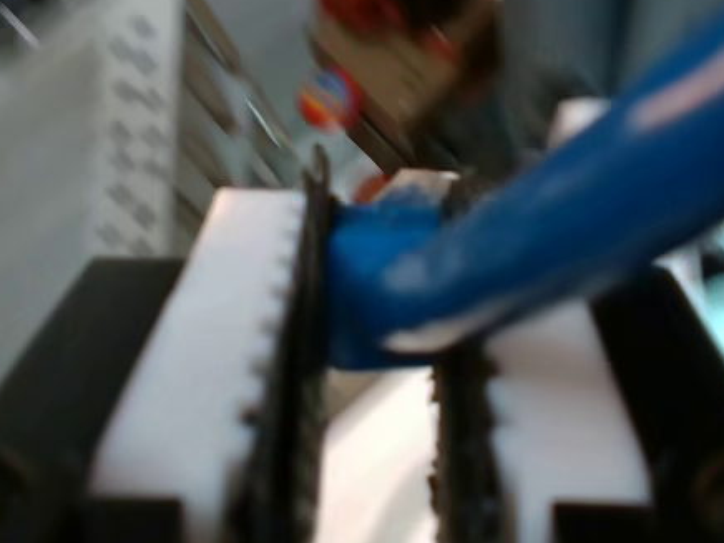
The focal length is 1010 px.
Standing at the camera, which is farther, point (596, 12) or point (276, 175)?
point (276, 175)

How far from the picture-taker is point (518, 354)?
3.13 inches

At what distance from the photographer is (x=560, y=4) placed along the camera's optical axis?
1.148m

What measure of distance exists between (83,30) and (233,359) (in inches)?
147.21

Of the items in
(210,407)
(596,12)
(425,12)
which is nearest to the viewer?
(210,407)

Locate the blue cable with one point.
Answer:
(666,146)

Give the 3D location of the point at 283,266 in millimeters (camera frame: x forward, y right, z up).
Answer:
(92, -7, 0)

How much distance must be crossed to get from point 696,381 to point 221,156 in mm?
3839

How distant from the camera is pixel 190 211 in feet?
12.111

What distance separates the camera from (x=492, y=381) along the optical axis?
77 millimetres

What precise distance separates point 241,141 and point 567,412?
3.970 meters

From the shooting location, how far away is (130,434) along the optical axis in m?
0.070

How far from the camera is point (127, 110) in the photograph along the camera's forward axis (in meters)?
3.534

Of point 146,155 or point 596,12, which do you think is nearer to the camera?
point 596,12

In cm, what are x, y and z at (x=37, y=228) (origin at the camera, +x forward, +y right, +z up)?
(362.5, -113.7, 15.4)

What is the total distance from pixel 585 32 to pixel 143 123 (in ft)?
8.325

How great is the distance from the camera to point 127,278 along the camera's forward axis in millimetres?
91

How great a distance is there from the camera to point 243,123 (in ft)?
12.994
